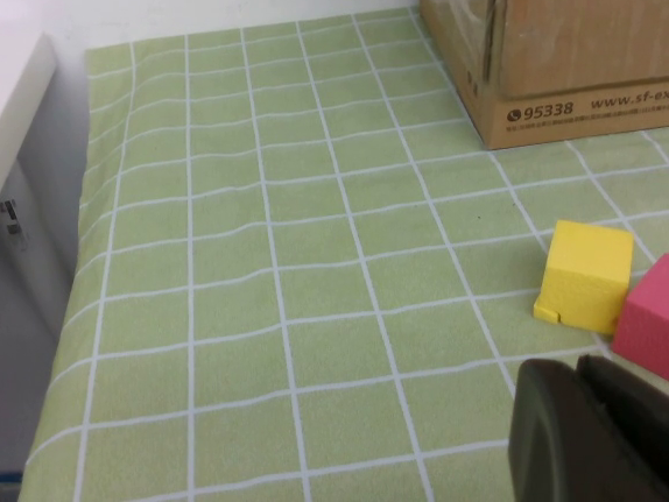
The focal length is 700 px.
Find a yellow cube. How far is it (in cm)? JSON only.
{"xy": [586, 276], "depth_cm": 32.7}
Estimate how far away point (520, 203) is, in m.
0.422
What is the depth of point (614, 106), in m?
0.441
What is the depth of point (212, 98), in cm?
55.3
